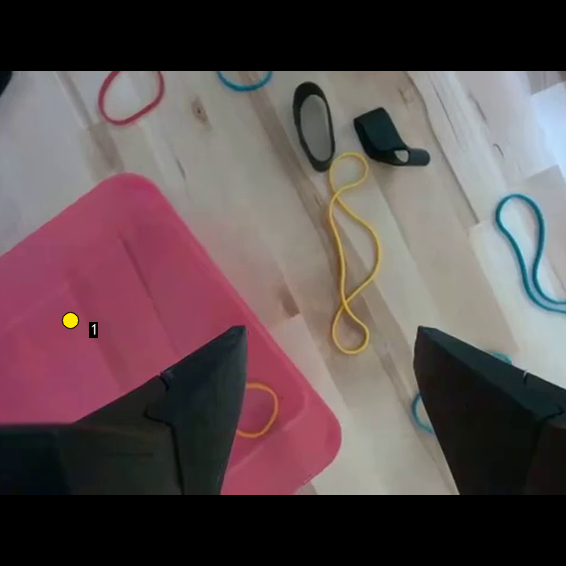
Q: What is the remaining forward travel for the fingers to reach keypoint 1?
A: 132 millimeters
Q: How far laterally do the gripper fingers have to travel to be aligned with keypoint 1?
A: 165 millimeters to the left
